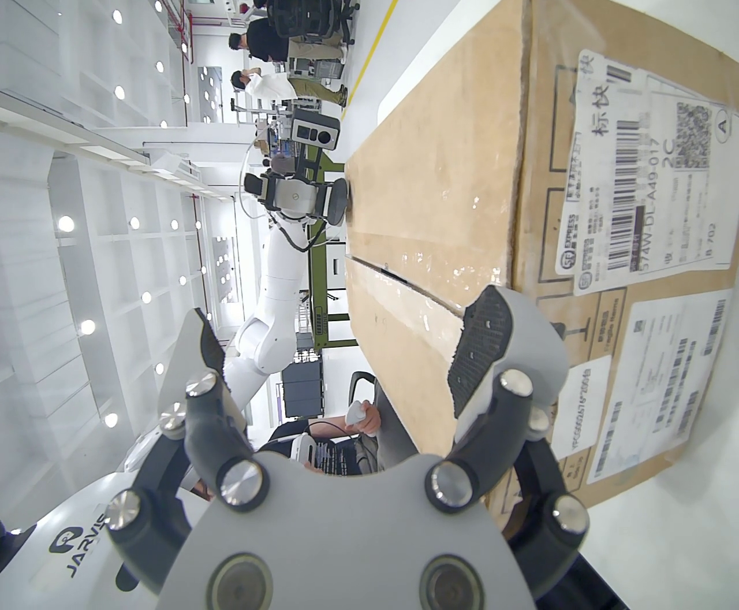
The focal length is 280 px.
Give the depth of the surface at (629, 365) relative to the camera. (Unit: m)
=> It's about 0.115 m away.
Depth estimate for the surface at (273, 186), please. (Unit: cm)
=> The camera is 34.6 cm from the surface at (273, 186).
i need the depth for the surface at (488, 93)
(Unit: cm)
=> Roughly 9.5 cm from the viewpoint.
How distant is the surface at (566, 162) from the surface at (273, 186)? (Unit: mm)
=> roughly 328 mm
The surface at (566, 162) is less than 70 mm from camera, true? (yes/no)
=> No
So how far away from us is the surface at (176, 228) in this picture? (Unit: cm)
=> It's about 631.6 cm away.
